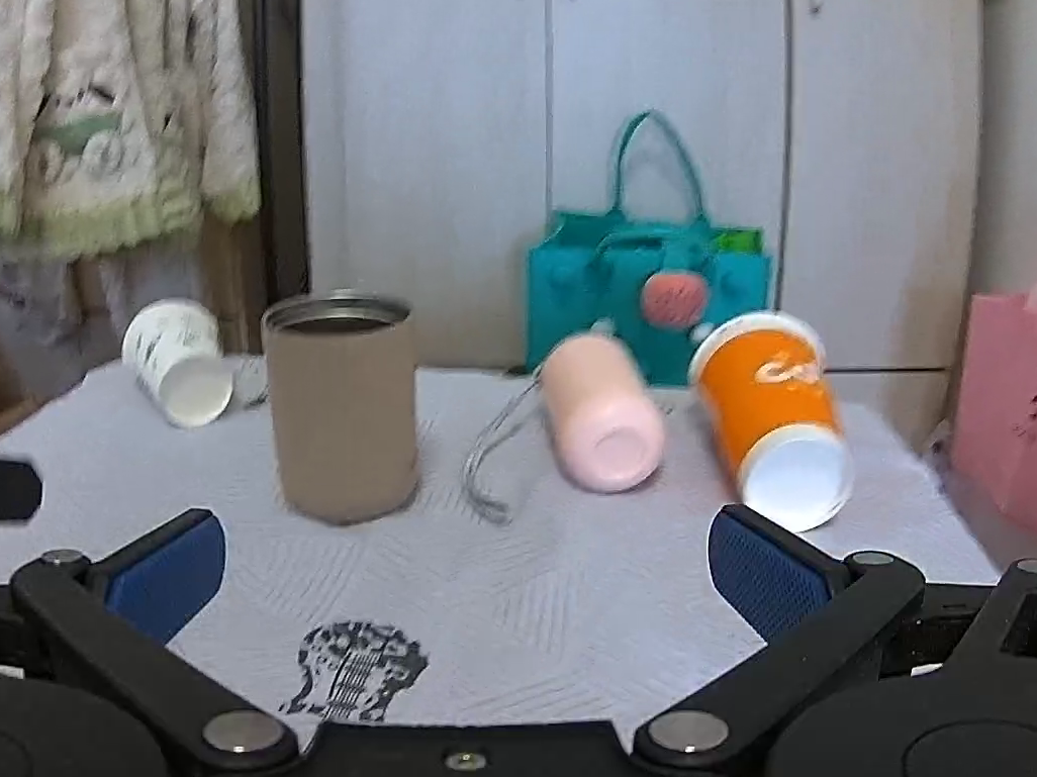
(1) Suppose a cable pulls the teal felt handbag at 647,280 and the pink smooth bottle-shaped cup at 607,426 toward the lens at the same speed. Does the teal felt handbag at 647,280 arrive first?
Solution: No
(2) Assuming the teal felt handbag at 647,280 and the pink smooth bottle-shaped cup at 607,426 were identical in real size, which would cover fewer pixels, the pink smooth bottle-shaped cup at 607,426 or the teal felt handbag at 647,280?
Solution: The teal felt handbag
